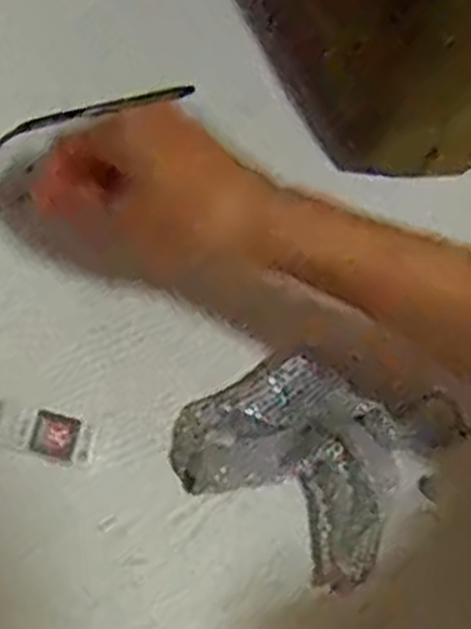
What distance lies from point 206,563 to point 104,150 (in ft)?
0.611

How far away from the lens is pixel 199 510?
41.8 centimetres

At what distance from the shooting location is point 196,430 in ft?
1.424

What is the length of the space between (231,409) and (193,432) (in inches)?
0.84

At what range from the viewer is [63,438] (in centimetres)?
41.5

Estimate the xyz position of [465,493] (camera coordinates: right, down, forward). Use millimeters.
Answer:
(107, 83, 437)

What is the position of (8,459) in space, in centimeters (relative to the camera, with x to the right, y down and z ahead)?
(-10.3, 6.5, 40.8)

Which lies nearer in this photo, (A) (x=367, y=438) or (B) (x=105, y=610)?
(B) (x=105, y=610)

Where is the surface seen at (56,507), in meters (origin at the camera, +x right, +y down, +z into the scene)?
(-0.080, 0.086, 0.409)

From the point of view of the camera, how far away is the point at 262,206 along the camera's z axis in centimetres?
37.1

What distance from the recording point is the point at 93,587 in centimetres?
39.9

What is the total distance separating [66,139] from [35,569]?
0.190 meters

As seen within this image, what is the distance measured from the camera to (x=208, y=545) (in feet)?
1.344

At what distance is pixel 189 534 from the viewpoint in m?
0.412

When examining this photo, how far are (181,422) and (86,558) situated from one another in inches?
3.05

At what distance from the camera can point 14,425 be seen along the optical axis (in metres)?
0.415

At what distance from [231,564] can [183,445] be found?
6.0 cm

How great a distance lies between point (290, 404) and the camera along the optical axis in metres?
0.441

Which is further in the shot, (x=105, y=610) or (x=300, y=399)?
(x=300, y=399)

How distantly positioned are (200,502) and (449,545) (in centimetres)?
11.6
